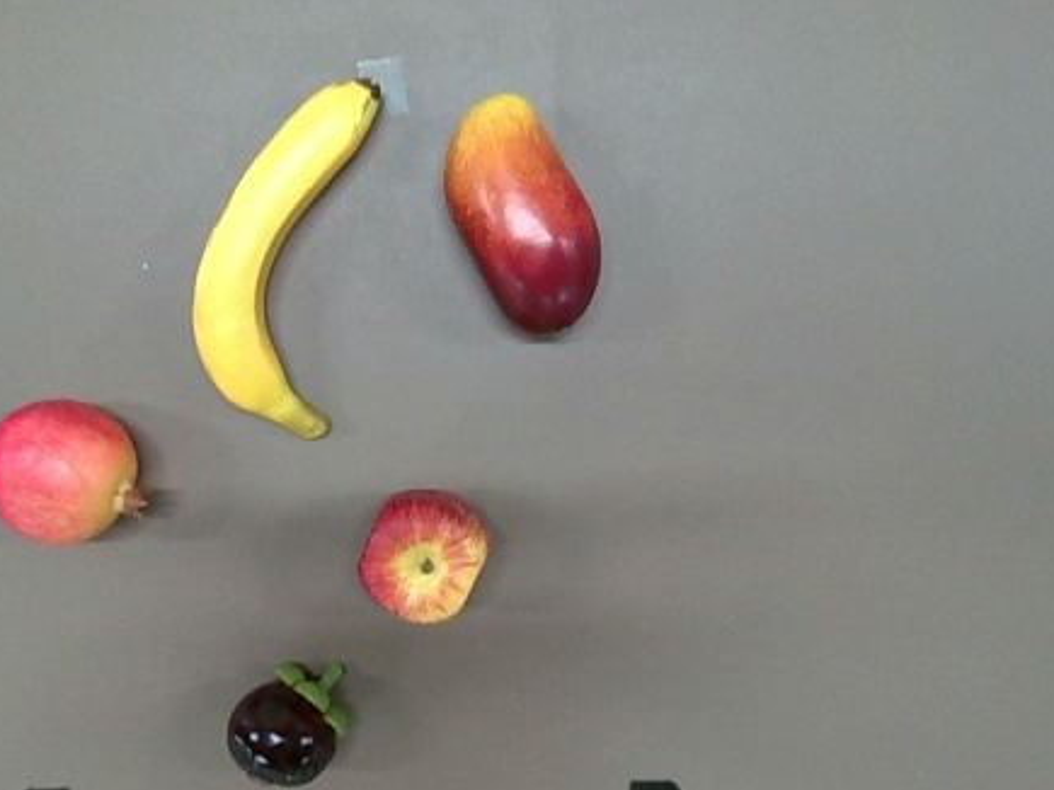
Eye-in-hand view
Q1. What's the actual width across the apple seen at (427, 544) (m)?
A1. 0.060 metres

Q2. I'd like to know the distance between the banana seen at (321, 136) and the apple seen at (427, 544). Use m.
A2. 0.213 metres

Q3. How far off is the banana from whoever took this picture (m)?
A3. 0.471 metres

